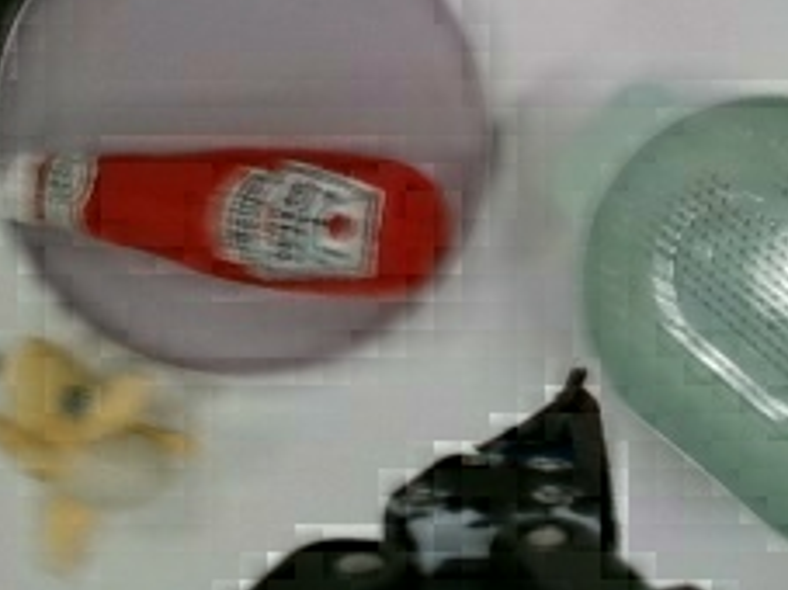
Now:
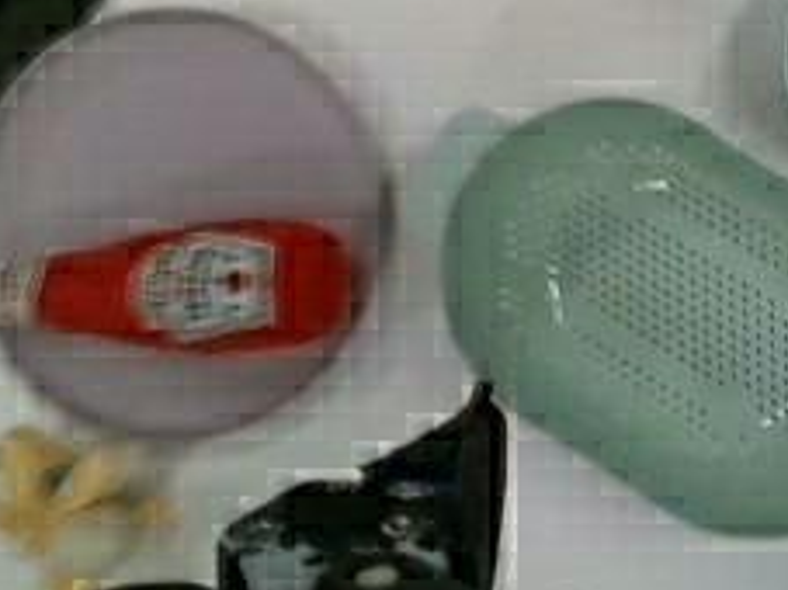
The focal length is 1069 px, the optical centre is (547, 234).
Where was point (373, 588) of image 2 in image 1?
on the gripper
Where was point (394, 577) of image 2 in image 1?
on the gripper
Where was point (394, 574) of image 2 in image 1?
on the gripper
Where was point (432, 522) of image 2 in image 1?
on the gripper
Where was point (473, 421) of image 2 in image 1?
on the gripper
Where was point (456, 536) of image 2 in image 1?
on the gripper
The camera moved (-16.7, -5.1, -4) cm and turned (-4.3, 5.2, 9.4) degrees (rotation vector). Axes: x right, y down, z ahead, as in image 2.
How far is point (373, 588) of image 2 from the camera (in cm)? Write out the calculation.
Same point in image 1: it moves with the camera, so can't triangulate
Depth ≈ 9.9 cm
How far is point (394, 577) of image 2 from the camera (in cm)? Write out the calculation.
Same point in image 1: it moves with the camera, so can't triangulate
Depth ≈ 10.0 cm
